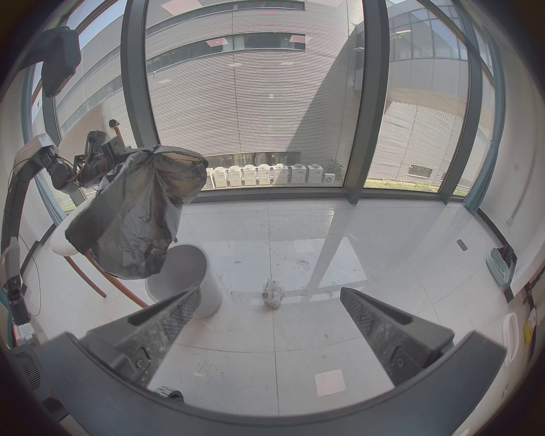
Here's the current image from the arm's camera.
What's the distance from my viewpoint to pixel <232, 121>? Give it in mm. Roughly 789 millimeters from the viewpoint.
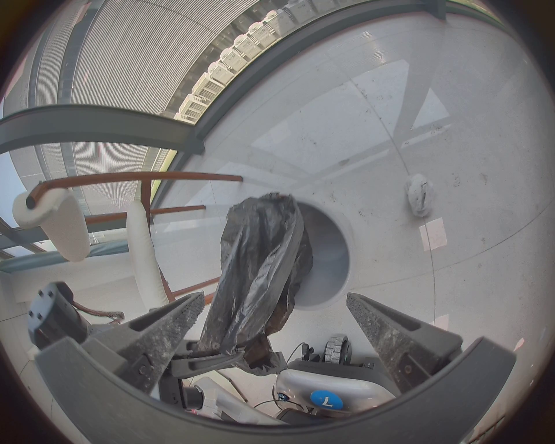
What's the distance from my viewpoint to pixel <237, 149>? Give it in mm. Roughly 638 millimeters from the viewpoint.
